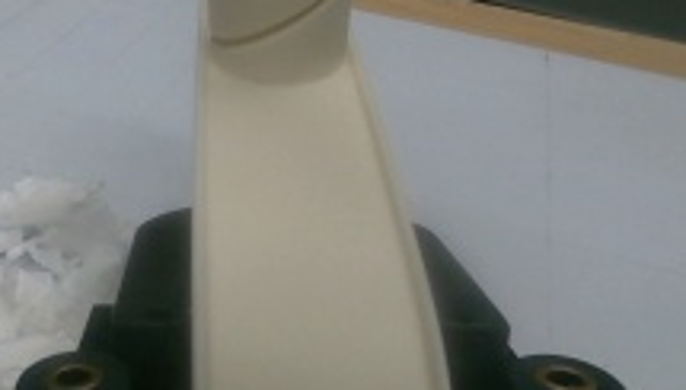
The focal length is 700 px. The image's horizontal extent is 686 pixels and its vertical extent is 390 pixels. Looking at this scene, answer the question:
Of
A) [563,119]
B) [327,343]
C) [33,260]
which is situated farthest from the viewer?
[563,119]

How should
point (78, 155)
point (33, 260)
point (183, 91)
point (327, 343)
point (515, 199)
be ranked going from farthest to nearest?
point (183, 91) → point (515, 199) → point (78, 155) → point (33, 260) → point (327, 343)

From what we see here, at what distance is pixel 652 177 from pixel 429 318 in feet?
0.764

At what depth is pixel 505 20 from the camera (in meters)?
0.436

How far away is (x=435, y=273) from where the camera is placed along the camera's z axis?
9.3cm

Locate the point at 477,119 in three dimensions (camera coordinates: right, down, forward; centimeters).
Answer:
(5.3, -3.0, 30.1)

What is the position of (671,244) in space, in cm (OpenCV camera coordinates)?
(10.8, 1.7, 25.3)

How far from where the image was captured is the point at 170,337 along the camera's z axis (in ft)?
0.253

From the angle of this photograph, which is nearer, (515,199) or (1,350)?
(1,350)

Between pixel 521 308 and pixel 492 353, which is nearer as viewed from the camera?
pixel 492 353

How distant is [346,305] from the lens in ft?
0.257

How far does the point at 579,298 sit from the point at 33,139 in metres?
0.190

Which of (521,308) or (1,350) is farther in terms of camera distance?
(521,308)

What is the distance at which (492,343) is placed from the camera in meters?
0.083

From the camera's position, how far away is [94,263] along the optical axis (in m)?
0.190

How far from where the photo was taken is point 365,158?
3.71 inches

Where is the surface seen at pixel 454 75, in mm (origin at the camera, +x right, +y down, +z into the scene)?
(48, -53, 329)

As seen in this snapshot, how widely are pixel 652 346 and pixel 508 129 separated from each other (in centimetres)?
11.3

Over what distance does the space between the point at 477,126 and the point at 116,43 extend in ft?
0.522

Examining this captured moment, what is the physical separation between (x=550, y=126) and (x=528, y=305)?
0.111 m

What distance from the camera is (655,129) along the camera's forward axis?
31.7 cm

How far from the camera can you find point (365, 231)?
86mm

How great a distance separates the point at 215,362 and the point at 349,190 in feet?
0.096
